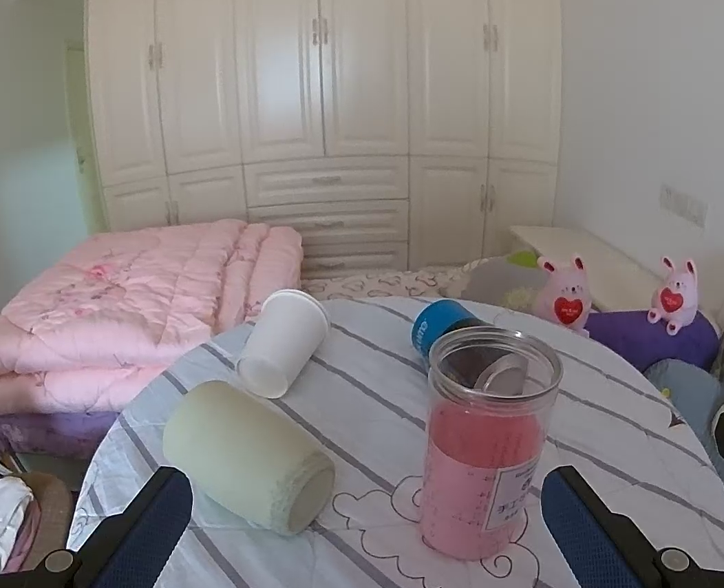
**Question:** depth from camera for the white paper cup at pixel [281, 341]
A: 38 cm B: 60 cm C: 24 cm D: 15 cm
**Answer:** A: 38 cm

**Question:** So which is further, the white wardrobe at pixel [324, 67] or pixel [468, 214]?
A: the white wardrobe at pixel [324, 67] B: pixel [468, 214]
**Answer:** B: pixel [468, 214]

**Question:** Between pixel [60, 89] and the pale green cup at pixel [245, 456], what's closest to the camera?
A: the pale green cup at pixel [245, 456] B: pixel [60, 89]
**Answer:** A: the pale green cup at pixel [245, 456]

**Question:** At what distance from the camera does the blue-and-black can at pixel [436, 322] appear?
A: 39 cm B: 70 cm
**Answer:** A: 39 cm

**Question:** what is distance of the folded pink quilt at pixel [118, 329] to the camera
A: 39 cm B: 83 cm C: 177 cm
**Answer:** B: 83 cm

